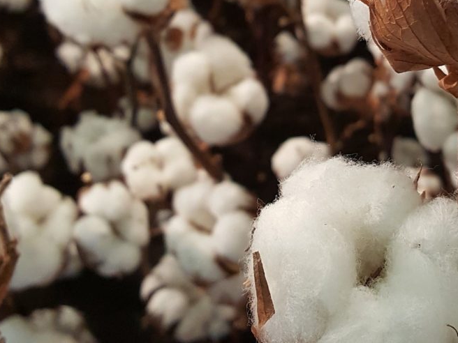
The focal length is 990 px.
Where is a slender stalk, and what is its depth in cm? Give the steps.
Pixel: (172, 115)
Opposite edges: (145, 34), (216, 180)
Span in the image = √((216 - 145)² + (180 - 34)²) = 162 px
Actual span ≈ 11.4 cm
Depth = focal length · actual span / span in the image = 990 · 11.4 / 162 = 69.7 cm
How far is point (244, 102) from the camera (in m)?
0.701
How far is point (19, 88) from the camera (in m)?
0.907
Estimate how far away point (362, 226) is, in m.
0.434
